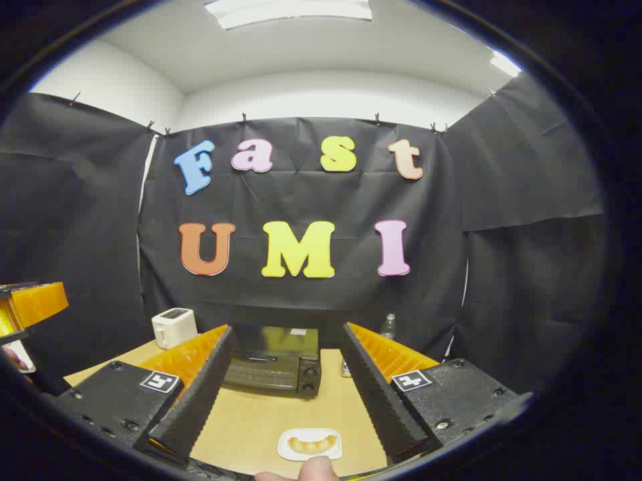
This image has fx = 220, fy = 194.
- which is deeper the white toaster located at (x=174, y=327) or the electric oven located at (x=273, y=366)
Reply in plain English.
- The white toaster lies farther out.
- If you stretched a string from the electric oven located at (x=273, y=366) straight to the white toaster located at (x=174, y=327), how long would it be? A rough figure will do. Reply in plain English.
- Looks like 18 inches.
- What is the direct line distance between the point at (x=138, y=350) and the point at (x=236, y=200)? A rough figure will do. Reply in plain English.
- I get 39 inches.
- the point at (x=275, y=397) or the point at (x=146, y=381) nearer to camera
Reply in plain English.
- The point at (x=146, y=381) is the nearer one.
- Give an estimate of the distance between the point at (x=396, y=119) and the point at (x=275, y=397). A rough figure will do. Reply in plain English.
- About 74 inches.
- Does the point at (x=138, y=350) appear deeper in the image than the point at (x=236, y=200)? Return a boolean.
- false
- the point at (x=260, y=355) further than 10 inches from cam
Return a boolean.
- true
